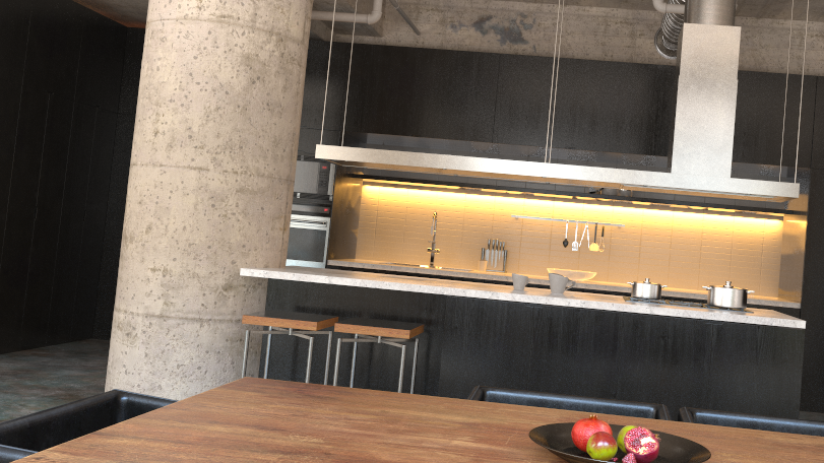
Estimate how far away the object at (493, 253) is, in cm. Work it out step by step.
Endpoints: (493, 238), (493, 271)
Real span ~ 33.8 cm
Span in pixels = 271 - 238 = 33 px
Focal length ~ 900 px
Depth = focal length * real span / span in pixels = 900 * 33.8 / 33 = 921.8 cm
